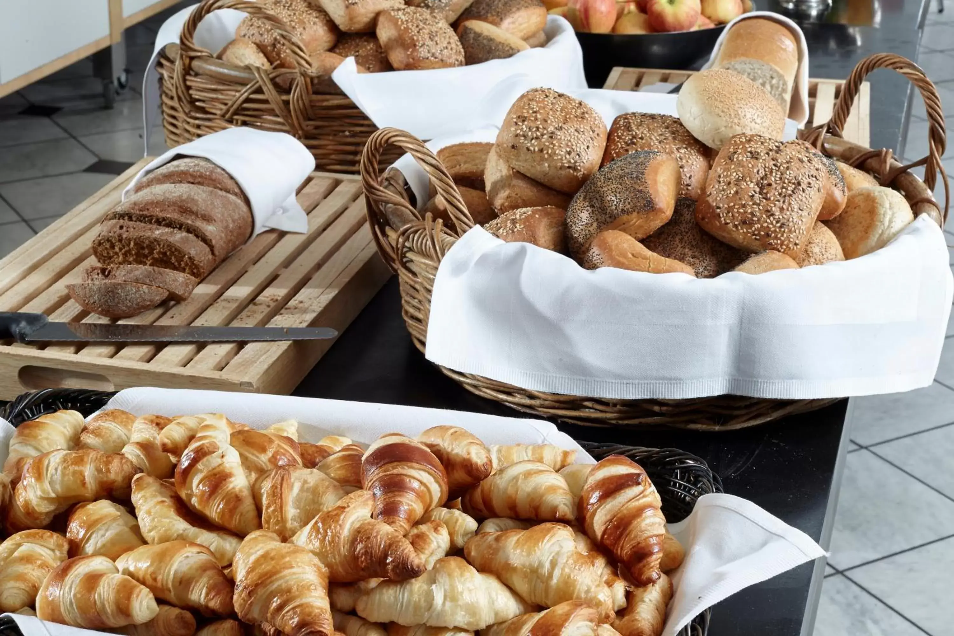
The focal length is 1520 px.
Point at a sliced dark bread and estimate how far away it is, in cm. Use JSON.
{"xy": [152, 248], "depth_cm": 149.3}
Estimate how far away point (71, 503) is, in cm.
107.2
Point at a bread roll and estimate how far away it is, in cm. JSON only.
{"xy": [624, 198], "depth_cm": 132.9}
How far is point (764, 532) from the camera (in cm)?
107.2
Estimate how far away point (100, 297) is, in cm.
142.1
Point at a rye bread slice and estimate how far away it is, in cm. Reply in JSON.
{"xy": [192, 214], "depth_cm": 152.2}
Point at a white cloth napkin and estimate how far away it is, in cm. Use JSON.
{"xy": [254, 173], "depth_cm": 160.3}
